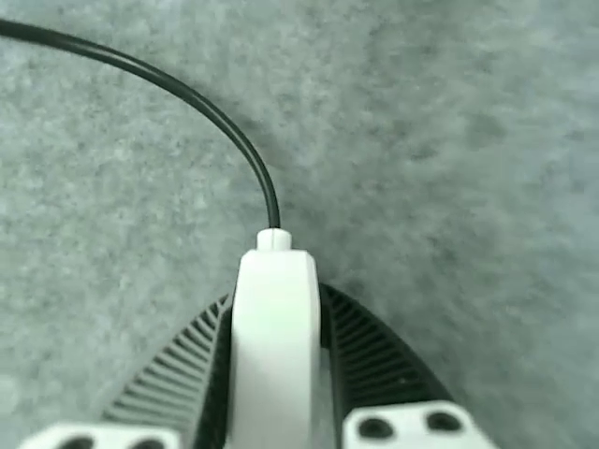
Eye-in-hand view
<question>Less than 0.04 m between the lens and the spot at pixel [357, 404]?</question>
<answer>no</answer>
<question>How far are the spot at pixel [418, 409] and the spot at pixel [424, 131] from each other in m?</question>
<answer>roughly 0.085 m</answer>
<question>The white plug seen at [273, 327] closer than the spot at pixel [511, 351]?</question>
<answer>yes</answer>
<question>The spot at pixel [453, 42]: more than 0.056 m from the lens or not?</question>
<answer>yes</answer>
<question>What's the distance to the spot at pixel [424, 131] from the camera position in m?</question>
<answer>roughly 0.133 m</answer>
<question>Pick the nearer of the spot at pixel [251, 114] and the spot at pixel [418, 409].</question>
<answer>the spot at pixel [418, 409]</answer>
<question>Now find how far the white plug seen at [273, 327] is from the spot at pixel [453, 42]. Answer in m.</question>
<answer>roughly 0.102 m</answer>
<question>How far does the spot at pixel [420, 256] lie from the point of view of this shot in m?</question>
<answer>roughly 0.132 m</answer>
